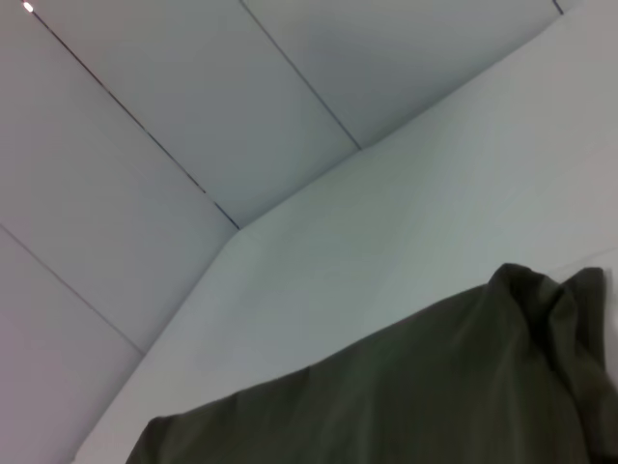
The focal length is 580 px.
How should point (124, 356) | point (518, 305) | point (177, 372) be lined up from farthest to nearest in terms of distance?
point (124, 356) > point (177, 372) > point (518, 305)

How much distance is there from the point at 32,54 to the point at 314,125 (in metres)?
0.568

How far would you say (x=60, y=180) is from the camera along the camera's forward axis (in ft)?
3.573

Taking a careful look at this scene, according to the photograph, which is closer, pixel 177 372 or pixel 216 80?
pixel 177 372

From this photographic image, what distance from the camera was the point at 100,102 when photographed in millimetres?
1214

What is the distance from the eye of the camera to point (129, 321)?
1.078 m

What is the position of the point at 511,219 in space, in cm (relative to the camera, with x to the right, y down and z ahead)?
(16.9, -1.2, 50.5)

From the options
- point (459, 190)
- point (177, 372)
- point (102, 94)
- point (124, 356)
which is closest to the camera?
point (459, 190)

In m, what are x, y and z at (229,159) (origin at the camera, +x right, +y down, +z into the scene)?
(-0.179, -0.155, 1.231)

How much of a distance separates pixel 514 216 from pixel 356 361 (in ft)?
0.603

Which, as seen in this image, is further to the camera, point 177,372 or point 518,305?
point 177,372

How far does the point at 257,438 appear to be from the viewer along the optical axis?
1.705 ft

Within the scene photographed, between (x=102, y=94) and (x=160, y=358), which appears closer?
(x=160, y=358)

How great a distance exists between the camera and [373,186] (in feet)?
2.843

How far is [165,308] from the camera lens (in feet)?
3.742

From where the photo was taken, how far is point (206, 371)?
756 mm

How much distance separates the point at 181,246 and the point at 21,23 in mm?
532

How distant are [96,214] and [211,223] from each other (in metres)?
0.264

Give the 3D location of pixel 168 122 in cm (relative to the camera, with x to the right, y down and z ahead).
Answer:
(-30.5, -23.3, 122.9)

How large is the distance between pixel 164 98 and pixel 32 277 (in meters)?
0.439

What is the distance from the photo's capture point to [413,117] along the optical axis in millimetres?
1011

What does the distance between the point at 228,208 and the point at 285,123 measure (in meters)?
0.288

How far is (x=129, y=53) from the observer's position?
115.9 centimetres
